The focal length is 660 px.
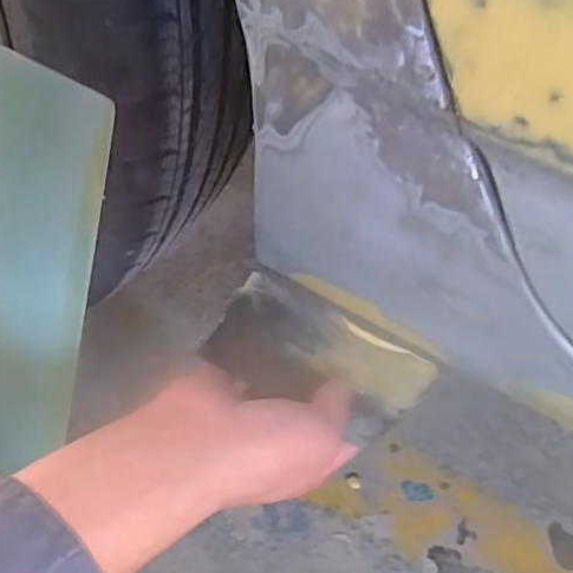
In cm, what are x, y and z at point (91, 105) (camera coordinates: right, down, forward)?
(-10.3, -9.3, 35.6)

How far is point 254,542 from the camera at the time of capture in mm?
540

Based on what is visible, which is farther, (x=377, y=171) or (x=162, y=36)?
(x=162, y=36)

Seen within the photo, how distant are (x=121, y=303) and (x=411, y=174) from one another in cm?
46.9

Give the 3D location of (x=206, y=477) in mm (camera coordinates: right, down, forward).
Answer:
(-35, 83, 276)

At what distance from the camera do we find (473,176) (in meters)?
0.287

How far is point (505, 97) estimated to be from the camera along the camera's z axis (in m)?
0.247

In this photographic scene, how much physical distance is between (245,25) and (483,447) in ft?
1.632

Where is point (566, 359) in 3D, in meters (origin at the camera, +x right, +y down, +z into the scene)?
(0.128, 0.036, 0.324)

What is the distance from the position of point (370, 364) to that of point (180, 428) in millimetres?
153

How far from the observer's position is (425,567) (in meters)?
0.555

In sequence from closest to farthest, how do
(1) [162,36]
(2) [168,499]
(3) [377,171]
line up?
(2) [168,499] → (3) [377,171] → (1) [162,36]

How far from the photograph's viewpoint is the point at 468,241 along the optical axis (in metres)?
0.311

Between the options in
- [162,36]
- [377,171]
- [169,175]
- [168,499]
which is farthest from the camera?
[169,175]

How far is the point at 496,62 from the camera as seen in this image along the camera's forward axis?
0.241 meters

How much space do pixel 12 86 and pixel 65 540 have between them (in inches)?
10.06

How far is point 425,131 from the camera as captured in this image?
0.283m

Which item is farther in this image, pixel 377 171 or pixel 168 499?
pixel 377 171

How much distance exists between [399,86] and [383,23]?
0.080ft

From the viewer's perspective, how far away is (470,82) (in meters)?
0.250

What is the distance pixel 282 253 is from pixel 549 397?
16.0cm

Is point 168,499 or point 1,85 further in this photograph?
point 1,85

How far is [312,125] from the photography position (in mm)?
310
